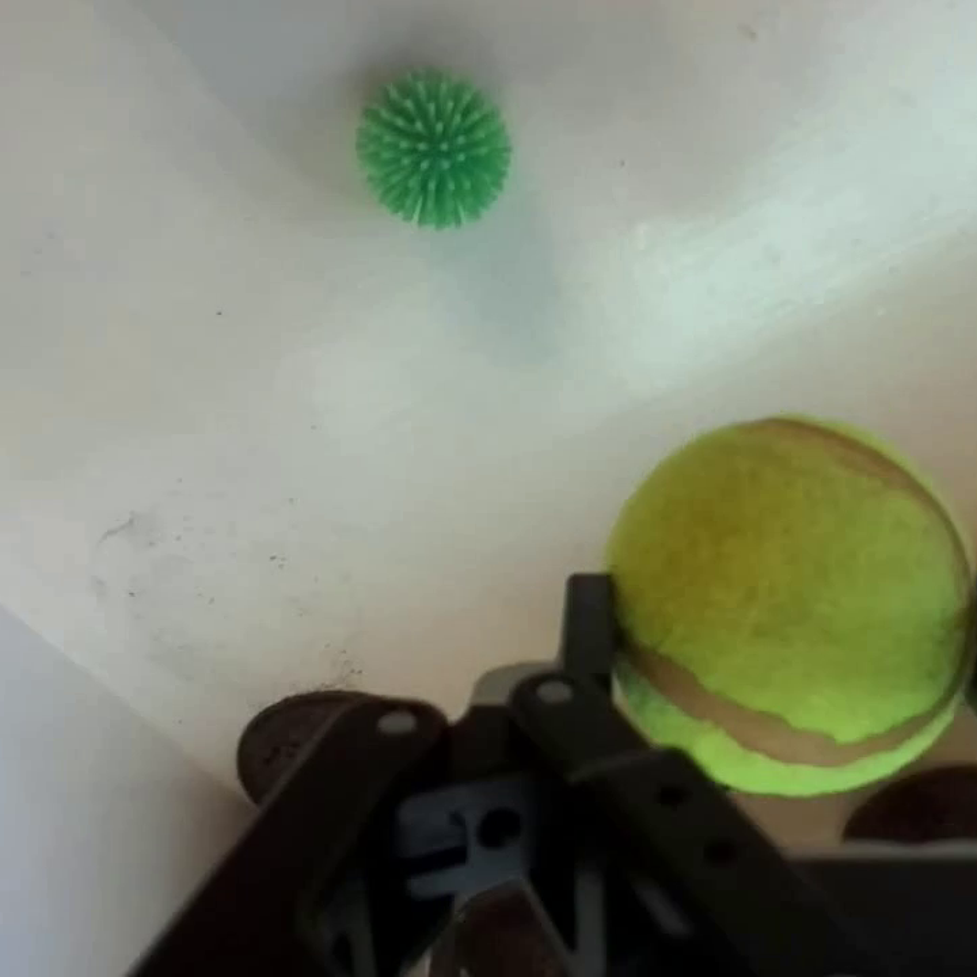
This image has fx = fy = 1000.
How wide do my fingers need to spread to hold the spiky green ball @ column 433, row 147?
1.4 inches
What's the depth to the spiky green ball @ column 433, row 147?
9.4 inches
